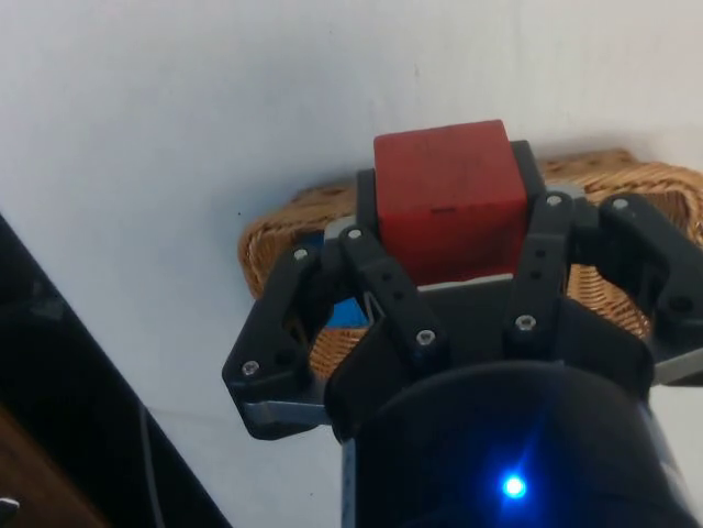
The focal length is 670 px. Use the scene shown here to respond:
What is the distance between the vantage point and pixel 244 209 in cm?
49.2

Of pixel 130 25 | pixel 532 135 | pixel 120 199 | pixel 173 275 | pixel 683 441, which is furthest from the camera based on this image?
pixel 683 441

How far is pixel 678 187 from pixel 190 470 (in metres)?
0.584

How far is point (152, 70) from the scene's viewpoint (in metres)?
0.421

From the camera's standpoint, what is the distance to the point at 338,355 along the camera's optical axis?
1.795 feet

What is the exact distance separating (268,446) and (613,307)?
1.241 feet

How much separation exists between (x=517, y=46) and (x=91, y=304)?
1.298 ft

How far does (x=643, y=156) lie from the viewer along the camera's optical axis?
44.8 cm

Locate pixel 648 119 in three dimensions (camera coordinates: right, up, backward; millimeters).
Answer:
(188, 100, -429)

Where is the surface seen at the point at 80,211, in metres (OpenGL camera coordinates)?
(-0.204, 0.048, -0.502)

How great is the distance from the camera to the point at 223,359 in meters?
0.612

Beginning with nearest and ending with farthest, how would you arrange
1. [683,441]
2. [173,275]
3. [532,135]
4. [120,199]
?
[532,135]
[120,199]
[173,275]
[683,441]

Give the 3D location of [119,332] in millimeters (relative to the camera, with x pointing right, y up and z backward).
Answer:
(-207, -50, -594)

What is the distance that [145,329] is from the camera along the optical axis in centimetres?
58.9

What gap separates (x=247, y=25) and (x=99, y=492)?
0.823 m

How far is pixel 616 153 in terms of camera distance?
434 millimetres

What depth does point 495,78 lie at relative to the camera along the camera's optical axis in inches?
16.33

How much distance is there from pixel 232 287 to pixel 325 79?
0.202 metres

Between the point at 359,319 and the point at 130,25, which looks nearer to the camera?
the point at 130,25

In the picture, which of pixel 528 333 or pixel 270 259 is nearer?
pixel 528 333

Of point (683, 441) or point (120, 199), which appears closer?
point (120, 199)

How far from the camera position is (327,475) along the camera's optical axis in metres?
0.743

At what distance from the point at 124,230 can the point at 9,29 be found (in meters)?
0.159
